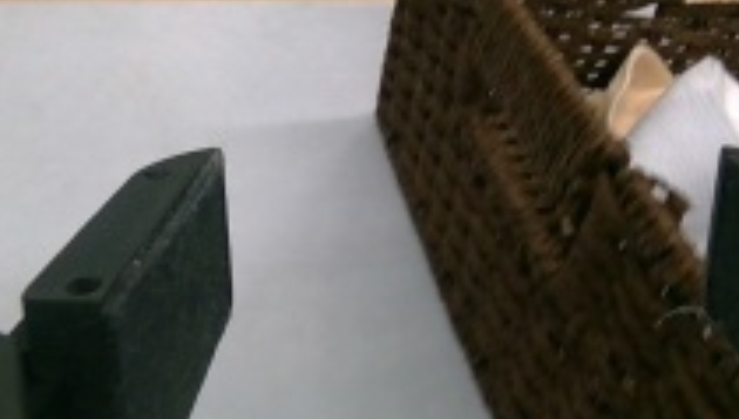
Work out how far the point at <79, 26> is from the camera's viewpoint.
Answer:
40.1 centimeters, roughly.
At what distance from the camera does the point at <12, 297> appear?
Answer:
The point at <12, 297> sits about 28.1 centimeters away.
If you stretched a string from the point at <212, 227> straight to the point at <131, 251>, how long would it be?
Answer:
Roughly 2.1 centimeters in a straight line.
how far away is the point at <353, 357> from the camera in this shot
Answer:
Approximately 28.0 centimeters.
Is the point at <212, 227> further back in the scene than the point at <131, 251>? Write 1 for yes and 0 for no.
Answer:
1
Estimate the camera's range to the point at <592, 374>.
Answer:
The depth is 20.6 centimeters.
Looking at this photo, what's the depth of the point at <726, 360>?
Answer:
Somewhere near 16.1 centimeters.
